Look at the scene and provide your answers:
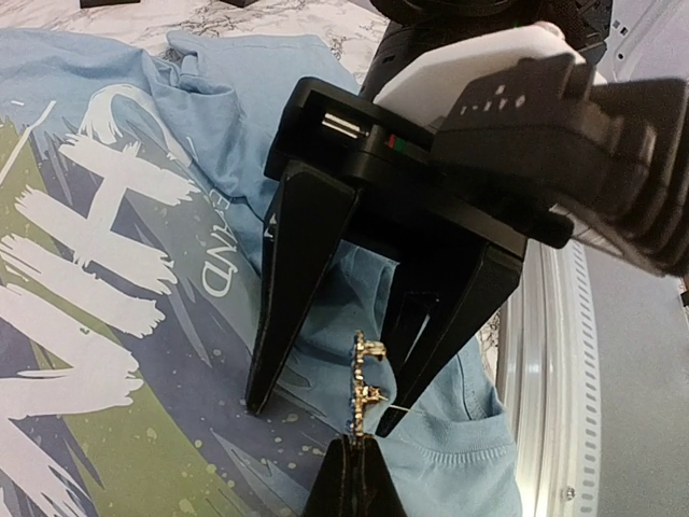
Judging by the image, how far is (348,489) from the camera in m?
0.07

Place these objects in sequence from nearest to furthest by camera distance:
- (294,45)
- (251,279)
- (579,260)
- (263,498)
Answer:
(263,498)
(251,279)
(294,45)
(579,260)

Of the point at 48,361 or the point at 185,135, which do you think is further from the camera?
the point at 185,135

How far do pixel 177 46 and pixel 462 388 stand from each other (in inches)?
13.49

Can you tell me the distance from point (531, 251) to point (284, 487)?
281mm

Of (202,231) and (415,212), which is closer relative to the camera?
(415,212)

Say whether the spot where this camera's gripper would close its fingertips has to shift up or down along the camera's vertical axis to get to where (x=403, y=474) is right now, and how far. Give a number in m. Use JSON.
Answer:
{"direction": "down", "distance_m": 0.037}

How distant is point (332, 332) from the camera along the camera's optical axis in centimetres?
16.3

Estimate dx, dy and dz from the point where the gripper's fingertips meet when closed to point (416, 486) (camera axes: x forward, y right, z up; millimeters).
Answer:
(44, 27, -43)

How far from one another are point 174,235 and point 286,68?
7.89 inches

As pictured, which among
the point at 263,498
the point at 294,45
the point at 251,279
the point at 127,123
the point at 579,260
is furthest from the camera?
the point at 579,260

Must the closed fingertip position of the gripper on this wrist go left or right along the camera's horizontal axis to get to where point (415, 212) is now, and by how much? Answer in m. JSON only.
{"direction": "right", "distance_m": 0.019}

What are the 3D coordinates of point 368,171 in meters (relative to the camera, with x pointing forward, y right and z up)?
(0.103, 0.005, 0.027)

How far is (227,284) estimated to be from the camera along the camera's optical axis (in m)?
0.17

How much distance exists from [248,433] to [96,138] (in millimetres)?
196

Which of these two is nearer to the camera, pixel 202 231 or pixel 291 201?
pixel 291 201

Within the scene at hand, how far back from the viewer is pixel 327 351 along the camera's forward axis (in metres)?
0.16

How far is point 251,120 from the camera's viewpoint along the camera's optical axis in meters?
0.23

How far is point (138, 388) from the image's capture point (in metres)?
0.13

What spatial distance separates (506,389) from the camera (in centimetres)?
21.9

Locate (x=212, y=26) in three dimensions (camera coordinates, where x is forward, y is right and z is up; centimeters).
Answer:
(29.5, -14.0, 24.2)

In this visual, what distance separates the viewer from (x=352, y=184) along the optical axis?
0.11m

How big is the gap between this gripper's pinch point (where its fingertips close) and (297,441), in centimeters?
5.8

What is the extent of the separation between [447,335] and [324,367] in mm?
64

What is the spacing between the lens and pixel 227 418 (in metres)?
0.14

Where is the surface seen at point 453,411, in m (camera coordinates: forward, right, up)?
(0.172, 0.053, -0.075)

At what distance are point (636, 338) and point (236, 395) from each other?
430 millimetres
